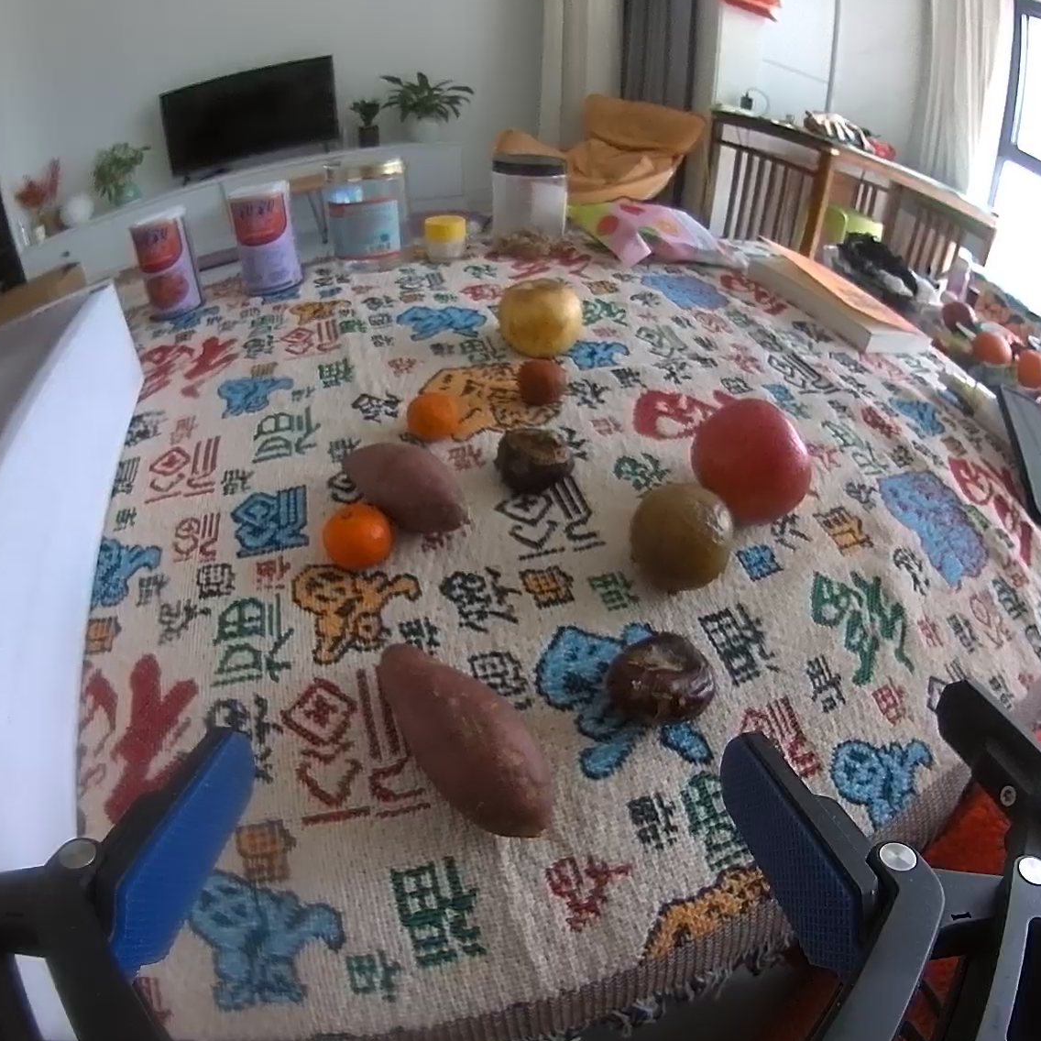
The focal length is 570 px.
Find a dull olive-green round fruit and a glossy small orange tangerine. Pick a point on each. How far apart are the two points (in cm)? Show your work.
Dull olive-green round fruit: pixel (680, 536), depth: about 23.5 cm
Glossy small orange tangerine: pixel (356, 536), depth: about 25.9 cm
Difference across the image: about 14.4 cm
Depth difference = 25.9 - 23.5 = 2.4 cm
Total distance = sqrt(difference across the image^2 + depth difference^2) = sqrt(14.4^2 + 2.4^2) = 14.6 cm
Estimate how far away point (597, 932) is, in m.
0.164
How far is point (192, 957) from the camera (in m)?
0.152
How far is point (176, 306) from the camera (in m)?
0.496
